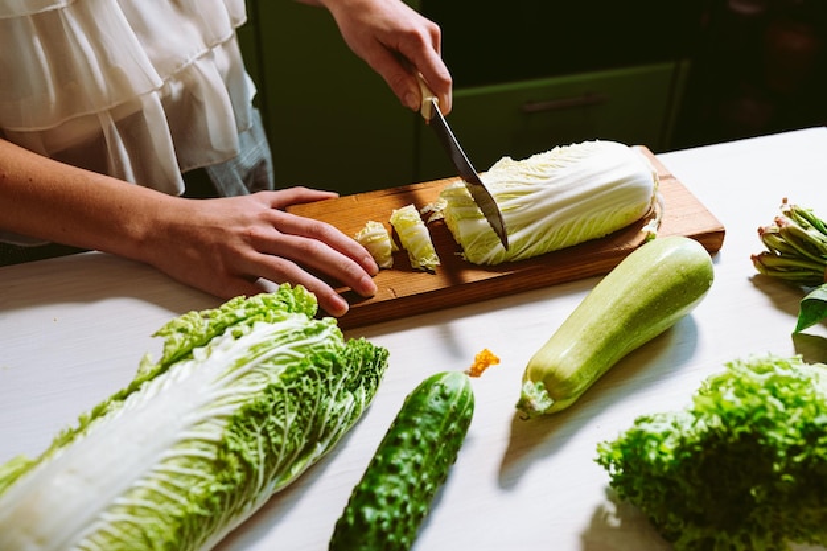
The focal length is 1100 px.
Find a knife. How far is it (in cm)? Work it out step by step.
Pixel: (463, 163)
Opposite edges: (418, 74), (507, 249)
Apparent size = √((507 − 418)² + (249 − 74)²) = 196 px
True size ≈ 17.0 cm
Distance from the camera = focal length × true size ÷ apparent size = 1100 × 17.0 ÷ 196 = 95.4 cm
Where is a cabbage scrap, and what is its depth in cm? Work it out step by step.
Pixel: (415, 238)
Opposite edges: (400, 209), (431, 271)
Apparent size = √((431 − 400)² + (271 − 209)²) = 69 px
True size ≈ 6.0 cm
Distance from the camera = focal length × true size ÷ apparent size = 1100 × 6.0 ÷ 69 = 95.7 cm
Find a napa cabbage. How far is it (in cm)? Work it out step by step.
Pixel: (554, 201)
Opposite edges: (448, 227), (657, 175)
Apparent size = √((657 − 448)² + (227 − 175)²) = 215 px
True size ≈ 19.0 cm
Distance from the camera = focal length × true size ÷ apparent size = 1100 × 19.0 ÷ 215 = 97.2 cm
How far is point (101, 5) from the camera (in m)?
0.951
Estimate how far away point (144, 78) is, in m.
0.984
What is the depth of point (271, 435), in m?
0.759
